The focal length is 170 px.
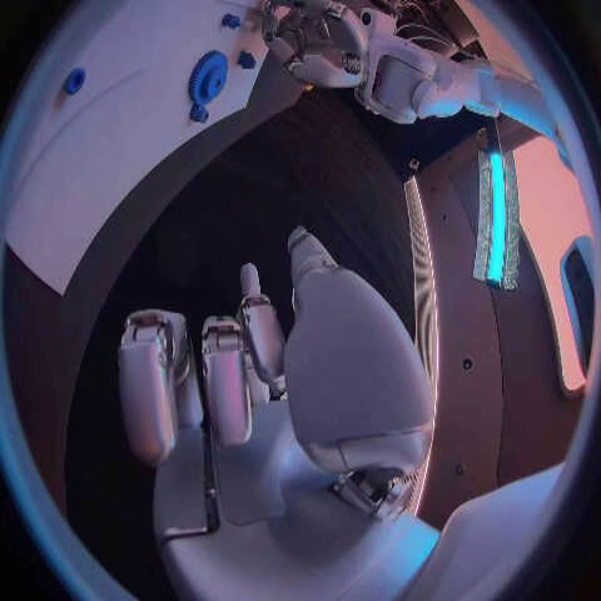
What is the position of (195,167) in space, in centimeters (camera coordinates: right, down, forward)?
(-19.4, -20.8, 25.5)

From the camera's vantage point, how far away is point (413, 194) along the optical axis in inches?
73.20

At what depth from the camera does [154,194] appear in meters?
0.185

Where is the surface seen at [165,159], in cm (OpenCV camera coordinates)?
(-18.0, -15.7, 16.1)

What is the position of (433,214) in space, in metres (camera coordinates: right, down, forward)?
(1.688, -0.845, 1.552)

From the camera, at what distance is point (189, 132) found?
169 millimetres

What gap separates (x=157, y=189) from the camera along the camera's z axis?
184 millimetres

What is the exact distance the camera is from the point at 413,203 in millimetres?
1824

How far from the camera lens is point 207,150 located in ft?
0.839

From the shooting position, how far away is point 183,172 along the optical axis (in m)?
0.226

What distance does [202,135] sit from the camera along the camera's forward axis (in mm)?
205

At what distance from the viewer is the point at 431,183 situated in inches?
64.49
